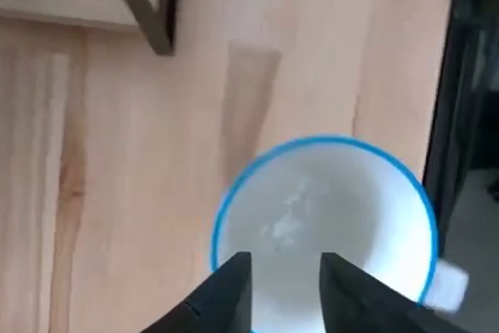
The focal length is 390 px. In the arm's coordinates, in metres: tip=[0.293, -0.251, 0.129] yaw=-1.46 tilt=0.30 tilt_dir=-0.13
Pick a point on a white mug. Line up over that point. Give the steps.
White mug: at (326, 197)
Going straight down, the gripper lands at: (274, 245)
Error right in the picture ≈ 0.020 m
Error up in the picture ≈ 0.019 m
Picture right, in the arm's axes = (cos(yaw), sin(yaw)) = (cos(-1.46), sin(-1.46)) = (0.111, -0.994)
Picture up, in the arm's axes = (-sin(yaw), cos(yaw)) = (0.994, 0.111)
Move = error right × picture right + error up × picture up = 0.020 × (0.111, -0.994) + 0.019 × (0.994, 0.111) = (0.021, -0.018) m
Target = tip + move = (0.293, -0.251) + (0.021, -0.018) = (0.314, -0.269) m
Distance to move = √(0.021² + (-0.018)²) = 0.028 m
Lined up to begin with (within 0.02 m)? 0.028 ≥ 0.02, so no
